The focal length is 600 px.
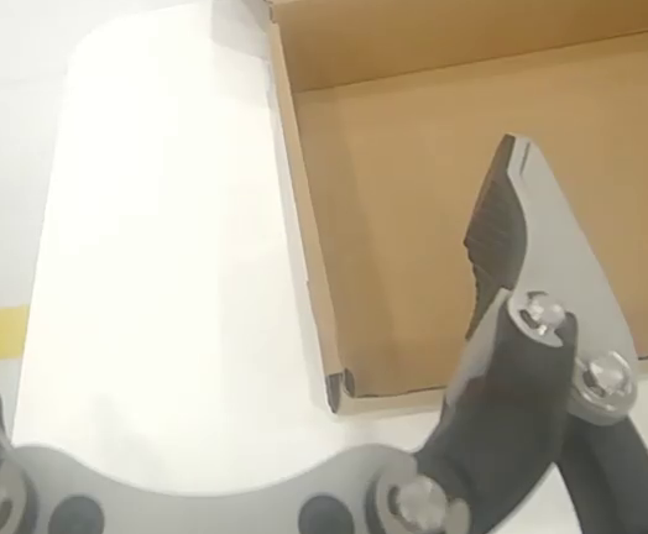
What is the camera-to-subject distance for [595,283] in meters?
0.102

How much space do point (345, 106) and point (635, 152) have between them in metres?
0.169

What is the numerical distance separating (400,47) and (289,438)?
24.5cm

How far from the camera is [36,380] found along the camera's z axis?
12.89 inches

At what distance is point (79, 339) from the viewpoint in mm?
336

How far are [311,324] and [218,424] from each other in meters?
0.070

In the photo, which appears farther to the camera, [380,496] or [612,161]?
[612,161]

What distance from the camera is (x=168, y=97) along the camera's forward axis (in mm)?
411

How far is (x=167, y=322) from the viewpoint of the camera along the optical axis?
34.1 cm

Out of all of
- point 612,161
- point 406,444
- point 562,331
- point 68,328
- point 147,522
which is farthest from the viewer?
point 612,161

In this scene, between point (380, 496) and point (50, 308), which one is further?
point (50, 308)

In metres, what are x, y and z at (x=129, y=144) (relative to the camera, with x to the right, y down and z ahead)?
(-0.134, -0.082, 0.393)

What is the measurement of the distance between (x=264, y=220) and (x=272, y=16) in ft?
0.426

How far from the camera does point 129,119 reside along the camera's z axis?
40.3cm

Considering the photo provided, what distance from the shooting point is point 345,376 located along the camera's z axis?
26.3 centimetres

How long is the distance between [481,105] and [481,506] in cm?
34.7

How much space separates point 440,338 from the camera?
0.327 m

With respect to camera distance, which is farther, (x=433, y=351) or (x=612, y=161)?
(x=612, y=161)

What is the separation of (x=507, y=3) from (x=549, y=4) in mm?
28

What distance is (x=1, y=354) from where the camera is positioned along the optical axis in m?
1.132

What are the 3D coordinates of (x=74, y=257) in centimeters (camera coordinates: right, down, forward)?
(-15.3, -0.2, 35.7)

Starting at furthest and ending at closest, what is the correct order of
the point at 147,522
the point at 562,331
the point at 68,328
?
the point at 68,328, the point at 562,331, the point at 147,522

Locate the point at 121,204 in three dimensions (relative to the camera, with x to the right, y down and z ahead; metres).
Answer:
(-0.130, -0.037, 0.373)
